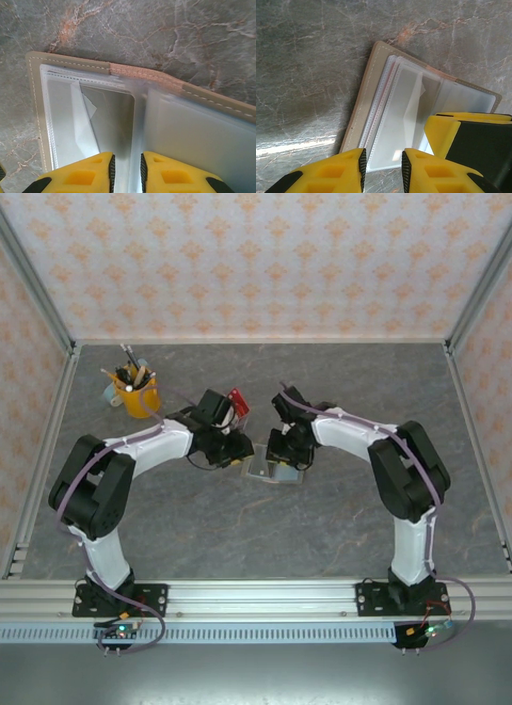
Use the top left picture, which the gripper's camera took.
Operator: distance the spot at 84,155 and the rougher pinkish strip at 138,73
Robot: 3.0 inches
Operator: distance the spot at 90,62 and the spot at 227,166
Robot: 3.5 inches
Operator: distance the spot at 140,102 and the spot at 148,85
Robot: 0.4 inches
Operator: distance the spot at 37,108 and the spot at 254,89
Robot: 5.5 inches
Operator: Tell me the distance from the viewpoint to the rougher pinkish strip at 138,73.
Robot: 3.6 inches
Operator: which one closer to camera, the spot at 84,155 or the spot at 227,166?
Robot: The spot at 227,166
